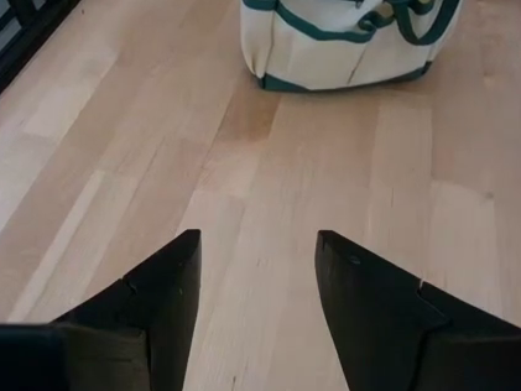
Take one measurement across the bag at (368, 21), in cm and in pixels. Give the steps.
True size ≈ 17.8 cm
Endpoints: (240, 21), (456, 21)
Apparent size = 456 - 240 = 216 px
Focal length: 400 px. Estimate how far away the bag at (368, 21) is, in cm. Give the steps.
Depth = focal length * true size / apparent size = 400 * 17.8 / 216 = 33.0 cm
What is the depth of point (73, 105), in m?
0.406
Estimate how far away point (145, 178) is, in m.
0.348
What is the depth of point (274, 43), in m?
0.356
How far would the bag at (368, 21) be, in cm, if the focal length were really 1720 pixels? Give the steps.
Depth = focal length * true size / apparent size = 1720 * 17.8 / 216 = 141.7 cm
